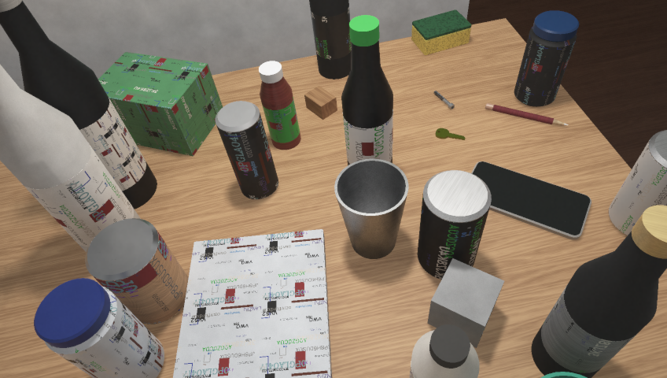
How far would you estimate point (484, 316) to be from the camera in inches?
17.68

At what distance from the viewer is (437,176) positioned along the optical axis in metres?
0.477

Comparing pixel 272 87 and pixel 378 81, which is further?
pixel 272 87

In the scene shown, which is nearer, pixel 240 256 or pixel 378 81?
pixel 378 81

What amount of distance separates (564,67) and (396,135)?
0.812 ft

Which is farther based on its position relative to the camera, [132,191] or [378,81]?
[132,191]

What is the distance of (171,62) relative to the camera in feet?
2.285

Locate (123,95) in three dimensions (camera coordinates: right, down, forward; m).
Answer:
(-0.293, -0.130, 0.655)

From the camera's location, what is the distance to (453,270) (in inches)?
19.02

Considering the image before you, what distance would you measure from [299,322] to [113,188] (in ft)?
0.867

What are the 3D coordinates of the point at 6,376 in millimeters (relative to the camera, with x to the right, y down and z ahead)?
(-356, 204, 511)

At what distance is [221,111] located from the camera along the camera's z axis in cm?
55.3

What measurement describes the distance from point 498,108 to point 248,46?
0.553 m

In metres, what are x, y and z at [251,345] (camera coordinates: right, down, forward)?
(-0.086, 0.163, 0.489)

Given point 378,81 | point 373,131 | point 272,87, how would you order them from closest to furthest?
point 378,81 → point 373,131 → point 272,87

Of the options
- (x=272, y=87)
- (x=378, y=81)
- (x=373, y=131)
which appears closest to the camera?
(x=378, y=81)

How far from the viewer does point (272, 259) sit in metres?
0.553

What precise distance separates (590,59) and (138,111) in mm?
1758

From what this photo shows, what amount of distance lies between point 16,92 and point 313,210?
345 mm

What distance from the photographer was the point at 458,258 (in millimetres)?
496

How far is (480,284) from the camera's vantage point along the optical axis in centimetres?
47.0

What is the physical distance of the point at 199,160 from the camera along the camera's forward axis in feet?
2.280

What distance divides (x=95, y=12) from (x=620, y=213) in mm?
925
